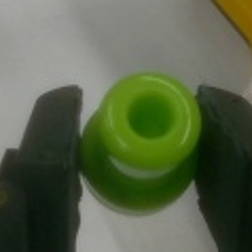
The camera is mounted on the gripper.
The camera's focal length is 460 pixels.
Q: Give me the depth of the surface at (138, 19). Use inches.
A: ~11.3 in
Q: Camera-to-surface at (147, 64) range? Use inches.
A: ~10.6 in
Q: What's the distance from my viewpoint to the surface at (100, 26)? Use inches.
A: ~11.0 in
Q: In this picture, how far from the camera is the surface at (238, 54)? Use inches.
A: ~11.2 in
Q: How far off is the surface at (246, 72) from whoever took this picture? Use inches.
A: ~11.0 in
